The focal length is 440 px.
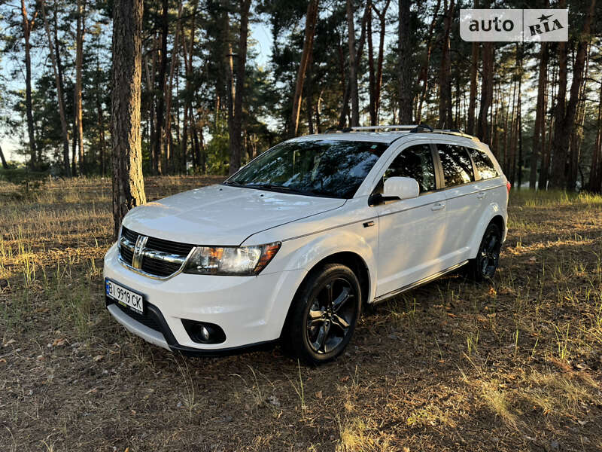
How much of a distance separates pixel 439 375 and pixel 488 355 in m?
0.61

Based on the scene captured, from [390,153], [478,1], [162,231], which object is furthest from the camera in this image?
[478,1]

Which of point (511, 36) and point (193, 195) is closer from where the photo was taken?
point (193, 195)

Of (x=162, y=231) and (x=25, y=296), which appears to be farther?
(x=25, y=296)

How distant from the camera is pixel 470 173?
513 centimetres

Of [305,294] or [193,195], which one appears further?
[193,195]

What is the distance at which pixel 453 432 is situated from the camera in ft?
9.11

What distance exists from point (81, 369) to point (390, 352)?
2.58 m

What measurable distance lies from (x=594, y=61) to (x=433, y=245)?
85.2ft

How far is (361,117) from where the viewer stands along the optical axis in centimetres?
3916

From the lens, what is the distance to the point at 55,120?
124 feet

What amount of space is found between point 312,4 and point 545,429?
15440 millimetres

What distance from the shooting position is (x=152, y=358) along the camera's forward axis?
145 inches

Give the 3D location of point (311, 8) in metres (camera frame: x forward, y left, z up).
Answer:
(15.44, -0.36, 7.61)

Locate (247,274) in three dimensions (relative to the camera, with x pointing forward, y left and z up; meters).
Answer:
(2.92, 0.36, -0.32)

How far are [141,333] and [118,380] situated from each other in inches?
21.5

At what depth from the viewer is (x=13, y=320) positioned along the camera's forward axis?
441cm

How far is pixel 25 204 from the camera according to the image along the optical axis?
37.6 ft

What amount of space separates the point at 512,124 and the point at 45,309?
3827cm

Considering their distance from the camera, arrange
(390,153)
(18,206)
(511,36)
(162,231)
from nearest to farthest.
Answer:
(162,231) → (390,153) → (18,206) → (511,36)

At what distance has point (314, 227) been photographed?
3.22m

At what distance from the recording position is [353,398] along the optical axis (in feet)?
10.3

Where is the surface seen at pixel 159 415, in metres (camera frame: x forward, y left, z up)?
(2.97, 0.95, -1.27)
